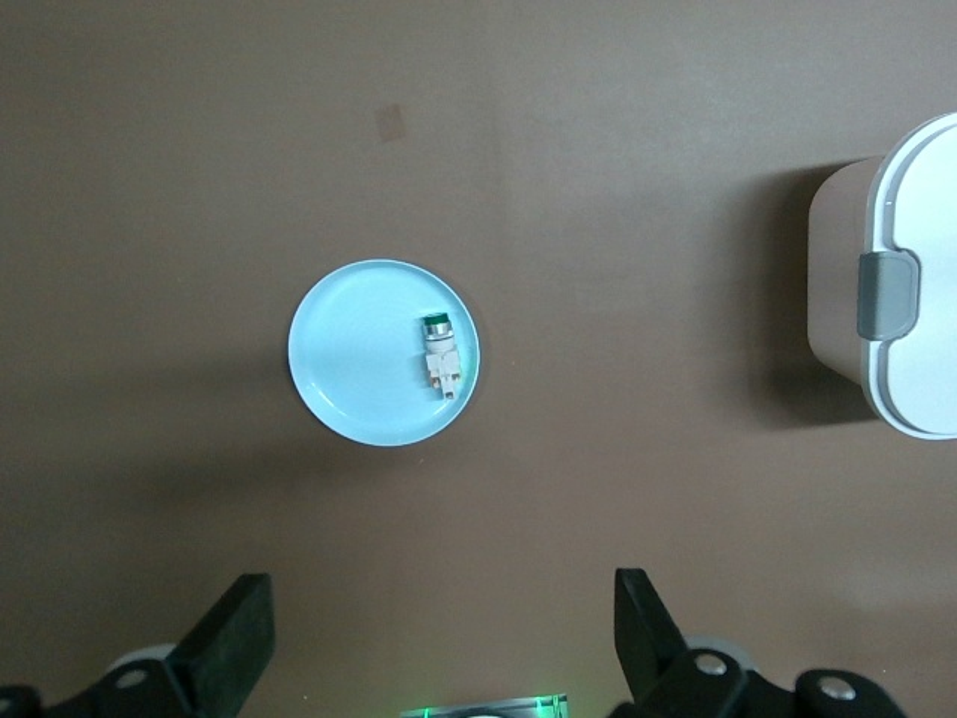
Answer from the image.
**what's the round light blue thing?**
a plate

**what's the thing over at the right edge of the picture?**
it's a container with a white lid and a grey latch.

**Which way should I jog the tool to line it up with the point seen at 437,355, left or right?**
Going by the photo, left.

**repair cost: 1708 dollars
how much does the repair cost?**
1708 dollars

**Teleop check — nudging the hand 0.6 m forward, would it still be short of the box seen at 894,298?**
No.

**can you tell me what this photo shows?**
a brown surface seen from above with a light blue plate holding a small white fitting, a lidded container off to one side, and black gripper fingers at the bottom.

